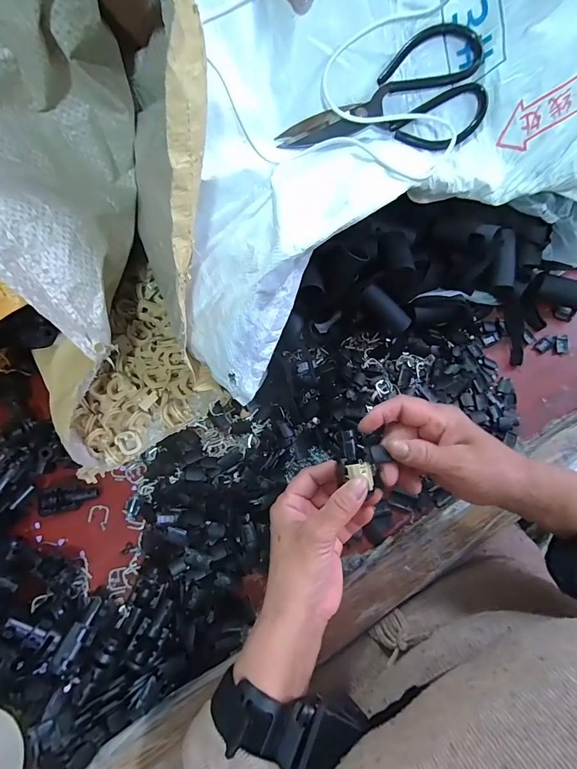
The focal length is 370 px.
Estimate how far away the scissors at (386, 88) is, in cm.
36.7
